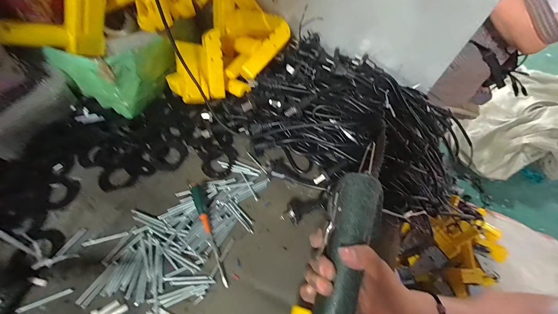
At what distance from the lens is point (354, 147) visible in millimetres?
407

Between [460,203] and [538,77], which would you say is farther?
[538,77]

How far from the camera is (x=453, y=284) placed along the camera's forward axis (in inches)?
34.66

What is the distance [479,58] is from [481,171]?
2.424 ft

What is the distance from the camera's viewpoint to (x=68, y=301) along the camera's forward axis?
0.29m

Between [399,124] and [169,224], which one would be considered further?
[399,124]

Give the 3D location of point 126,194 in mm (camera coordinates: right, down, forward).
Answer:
(-237, 58, 378)

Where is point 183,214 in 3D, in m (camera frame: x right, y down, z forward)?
(-0.143, 0.085, 0.363)

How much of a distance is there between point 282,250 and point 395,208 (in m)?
0.19

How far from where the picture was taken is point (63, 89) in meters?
0.42

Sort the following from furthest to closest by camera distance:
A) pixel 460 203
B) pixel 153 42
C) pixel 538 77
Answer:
pixel 538 77 > pixel 460 203 > pixel 153 42

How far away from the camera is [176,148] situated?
0.43 m

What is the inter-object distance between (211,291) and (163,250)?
88 mm

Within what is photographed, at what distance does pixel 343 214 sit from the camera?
253 millimetres

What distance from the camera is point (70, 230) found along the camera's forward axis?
13.58 inches

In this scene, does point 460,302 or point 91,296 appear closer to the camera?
point 460,302

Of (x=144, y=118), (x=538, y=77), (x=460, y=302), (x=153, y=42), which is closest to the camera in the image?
(x=460, y=302)

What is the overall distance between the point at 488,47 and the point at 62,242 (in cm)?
113.8

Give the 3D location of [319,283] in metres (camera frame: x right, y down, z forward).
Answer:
(0.039, 0.119, 0.229)

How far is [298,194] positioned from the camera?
396mm

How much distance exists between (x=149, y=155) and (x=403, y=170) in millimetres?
440

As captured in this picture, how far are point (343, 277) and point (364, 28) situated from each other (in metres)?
0.42

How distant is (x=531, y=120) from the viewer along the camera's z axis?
47.34 inches
